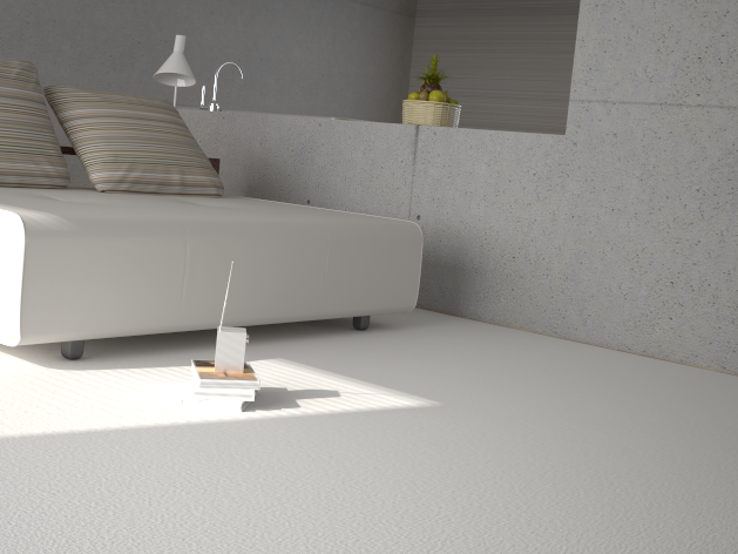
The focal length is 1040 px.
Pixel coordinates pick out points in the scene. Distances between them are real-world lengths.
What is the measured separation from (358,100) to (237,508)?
8.38 m

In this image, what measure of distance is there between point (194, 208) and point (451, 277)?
66.9 inches

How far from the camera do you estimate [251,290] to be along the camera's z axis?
4.16 meters

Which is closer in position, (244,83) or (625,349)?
(625,349)

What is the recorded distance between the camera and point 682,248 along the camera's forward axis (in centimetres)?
478

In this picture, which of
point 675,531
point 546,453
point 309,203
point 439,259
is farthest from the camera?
point 309,203

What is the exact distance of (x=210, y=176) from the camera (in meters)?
5.44

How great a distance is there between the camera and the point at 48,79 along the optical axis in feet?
25.5

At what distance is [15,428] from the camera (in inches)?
110

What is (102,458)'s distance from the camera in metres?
2.62

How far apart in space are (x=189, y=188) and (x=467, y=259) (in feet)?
4.97

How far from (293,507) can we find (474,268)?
3286 mm

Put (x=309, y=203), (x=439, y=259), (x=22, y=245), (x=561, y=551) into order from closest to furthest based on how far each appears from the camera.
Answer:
(x=561, y=551), (x=22, y=245), (x=439, y=259), (x=309, y=203)

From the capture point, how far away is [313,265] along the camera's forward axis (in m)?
4.42

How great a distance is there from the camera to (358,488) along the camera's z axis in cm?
257

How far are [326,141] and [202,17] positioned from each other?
3.13 meters

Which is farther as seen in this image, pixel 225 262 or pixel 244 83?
pixel 244 83

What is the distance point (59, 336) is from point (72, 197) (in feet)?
3.76

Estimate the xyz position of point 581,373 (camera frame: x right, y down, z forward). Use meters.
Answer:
(0.88, 0.40, 4.32)

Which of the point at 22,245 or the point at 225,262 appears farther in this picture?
the point at 225,262

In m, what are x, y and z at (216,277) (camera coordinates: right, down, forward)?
(-0.59, 0.00, 4.02)

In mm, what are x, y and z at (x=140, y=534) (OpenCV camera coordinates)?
(-469, 528, 2147)

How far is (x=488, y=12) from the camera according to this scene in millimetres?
10301
